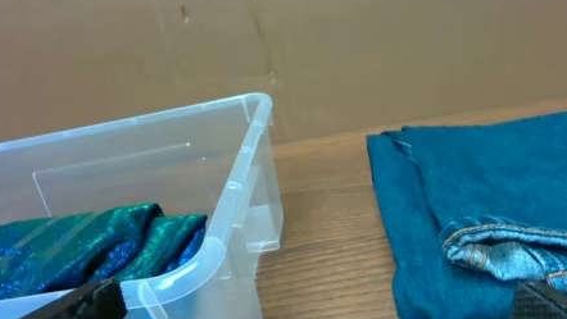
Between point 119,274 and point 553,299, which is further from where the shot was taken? point 119,274
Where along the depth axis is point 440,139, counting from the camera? 423 mm
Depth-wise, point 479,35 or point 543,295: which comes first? point 543,295
